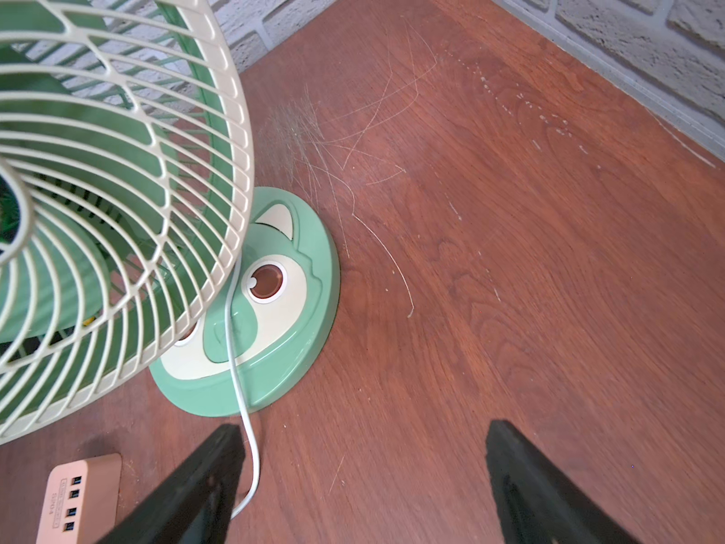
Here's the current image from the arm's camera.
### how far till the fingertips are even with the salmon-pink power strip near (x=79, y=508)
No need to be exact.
9 cm

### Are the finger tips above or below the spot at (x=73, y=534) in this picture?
above

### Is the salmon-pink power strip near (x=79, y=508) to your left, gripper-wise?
yes

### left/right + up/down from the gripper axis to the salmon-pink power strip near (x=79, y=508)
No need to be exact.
25 cm to the left, 21 cm down

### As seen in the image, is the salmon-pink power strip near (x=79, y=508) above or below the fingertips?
below

